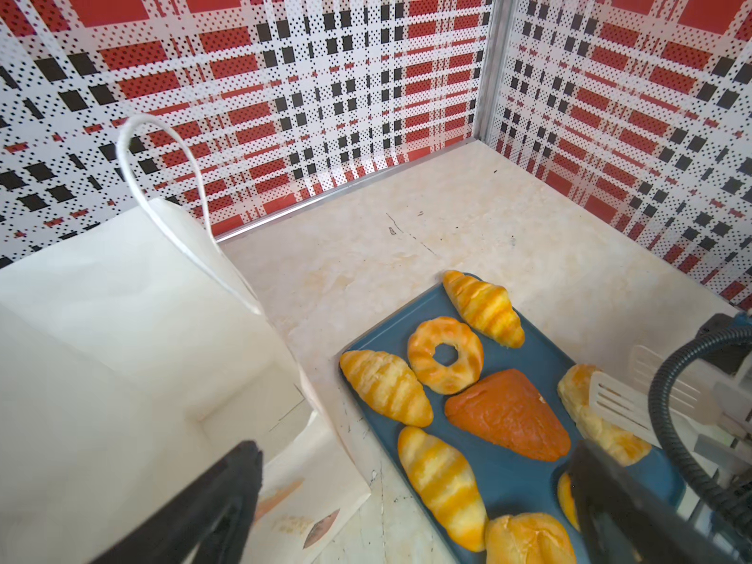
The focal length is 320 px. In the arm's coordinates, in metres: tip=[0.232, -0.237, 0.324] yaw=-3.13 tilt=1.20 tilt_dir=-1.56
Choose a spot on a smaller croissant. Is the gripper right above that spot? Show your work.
Smaller croissant: at (481, 302)
Spot straight below the gripper: (407, 547)
Offset right in the picture ≈ 0.104 m
Offset up in the picture ≈ 0.254 m
Picture right, in the arm's axes = (cos(yaw), sin(yaw)) = (cos(-3.13), sin(-3.13)) = (-1.000, -0.012)
Picture up, in the arm's axes = (-sin(yaw), cos(yaw)) = (0.012, -1.000)
Move = offset right × picture right + offset up × picture up = 0.104 × (-1.000, -0.012) + 0.254 × (0.012, -1.000) = (-0.101, -0.255) m
Target = tip + move = (0.232, -0.237) + (-0.101, -0.255) = (0.131, -0.492) m
Length of the move = √((-0.101)² + (-0.255)²) = 0.274 m
Lined up (within 0.02 m)? 0.274 ≥ 0.02, so no
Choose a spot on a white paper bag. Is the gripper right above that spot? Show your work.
White paper bag: at (127, 365)
Spot straight below the gripper: (407, 547)
Offset right in the picture ≈ -0.256 m
Offset up in the picture ≈ 0.114 m
Picture right, in the arm's axes = (cos(yaw), sin(yaw)) = (cos(-3.13), sin(-3.13)) = (-1.000, -0.012)
Picture up, in the arm's axes = (-sin(yaw), cos(yaw)) = (0.012, -1.000)
Move = offset right × picture right + offset up × picture up = -0.256 × (-1.000, -0.012) + 0.114 × (0.012, -1.000) = (0.257, -0.111) m
Target = tip + move = (0.232, -0.237) + (0.257, -0.111) = (0.489, -0.348) m
Length of the move = √(0.257² + (-0.111)²) = 0.280 m
Lined up (within 0.02 m)? 0.280 ≥ 0.02, so no
